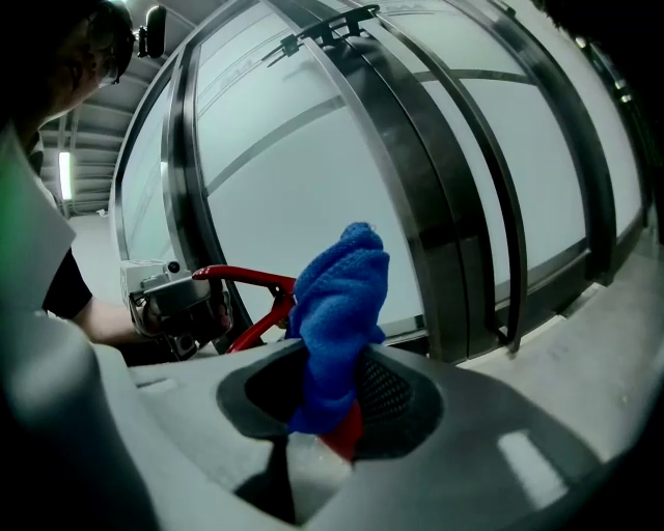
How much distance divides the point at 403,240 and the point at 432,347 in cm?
26.3

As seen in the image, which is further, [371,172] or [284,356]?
[371,172]

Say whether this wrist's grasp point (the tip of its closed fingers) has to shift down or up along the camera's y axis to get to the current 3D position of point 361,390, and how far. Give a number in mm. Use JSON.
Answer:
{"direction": "down", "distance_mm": 28}

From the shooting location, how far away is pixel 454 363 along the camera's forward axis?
1.220 ft

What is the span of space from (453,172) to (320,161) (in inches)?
13.03

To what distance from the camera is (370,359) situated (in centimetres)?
7.6

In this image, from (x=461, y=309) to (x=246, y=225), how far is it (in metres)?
0.677

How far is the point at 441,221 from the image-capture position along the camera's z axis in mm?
317

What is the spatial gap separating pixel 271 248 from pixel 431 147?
0.498 metres

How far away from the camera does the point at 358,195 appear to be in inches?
14.12

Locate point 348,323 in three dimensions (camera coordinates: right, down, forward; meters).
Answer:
(0.008, 0.032, 0.084)

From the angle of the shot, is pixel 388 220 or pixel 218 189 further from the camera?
pixel 218 189

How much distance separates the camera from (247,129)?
15.25 inches

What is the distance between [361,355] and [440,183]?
397mm

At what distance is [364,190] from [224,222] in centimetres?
47.6

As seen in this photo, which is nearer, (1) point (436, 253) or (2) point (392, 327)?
(1) point (436, 253)

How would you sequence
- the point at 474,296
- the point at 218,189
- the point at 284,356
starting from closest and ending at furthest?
the point at 284,356 → the point at 474,296 → the point at 218,189

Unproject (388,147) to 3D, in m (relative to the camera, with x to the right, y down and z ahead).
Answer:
(0.130, -0.276, 0.307)

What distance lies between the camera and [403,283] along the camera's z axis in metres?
0.374

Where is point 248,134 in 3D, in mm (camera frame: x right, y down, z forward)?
(-281, -433, 391)

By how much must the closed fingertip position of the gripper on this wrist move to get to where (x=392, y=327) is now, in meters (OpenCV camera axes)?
(0.172, 0.120, 0.297)

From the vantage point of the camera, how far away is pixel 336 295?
89 millimetres

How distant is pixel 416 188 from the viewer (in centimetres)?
31.5

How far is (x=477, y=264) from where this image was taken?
31.3 centimetres

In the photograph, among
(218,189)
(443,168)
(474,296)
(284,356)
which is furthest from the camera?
(218,189)

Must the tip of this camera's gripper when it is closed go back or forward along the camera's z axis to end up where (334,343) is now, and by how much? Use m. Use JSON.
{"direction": "back", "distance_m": 0.024}

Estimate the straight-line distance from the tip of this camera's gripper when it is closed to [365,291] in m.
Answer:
0.049
